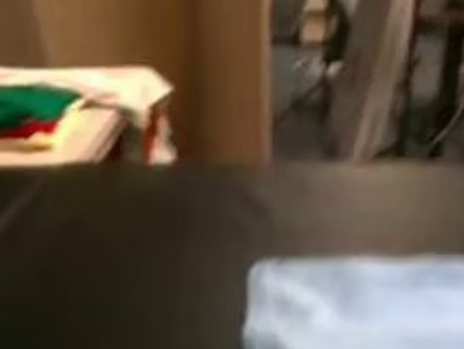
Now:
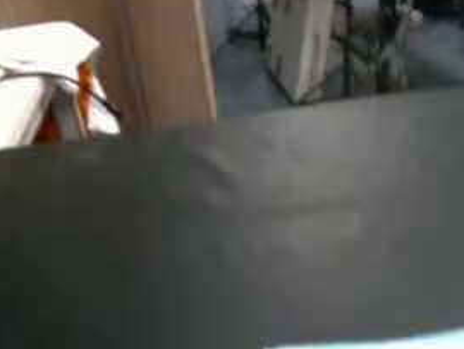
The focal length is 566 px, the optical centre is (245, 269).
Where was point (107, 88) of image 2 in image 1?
[172, 129]
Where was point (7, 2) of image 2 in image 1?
[98, 47]
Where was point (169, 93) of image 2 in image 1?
[230, 146]
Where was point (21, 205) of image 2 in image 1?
[88, 211]
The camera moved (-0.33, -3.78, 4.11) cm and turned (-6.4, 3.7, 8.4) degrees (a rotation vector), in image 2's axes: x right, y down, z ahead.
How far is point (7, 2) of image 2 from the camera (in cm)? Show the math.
Same point in image 1: (98, 47)
Lens distortion: small
With the camera's turn undone = (98, 47) rotated by (6.4, -3.7, -8.4) degrees = (11, -6)
Shift in y = -6 - 2 = -8 px, too small to triangulate
Depth by eye ≈ 156.9 cm
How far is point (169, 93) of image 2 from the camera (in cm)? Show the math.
Same point in image 1: (230, 146)
Lens distortion: small
With the camera's turn undone = (230, 146) rotated by (6.4, -3.7, -8.4) degrees = (169, 84)
Shift in y = 84 - 93 = -9 px, too small to triangulate
Depth by eye ≈ 167.0 cm
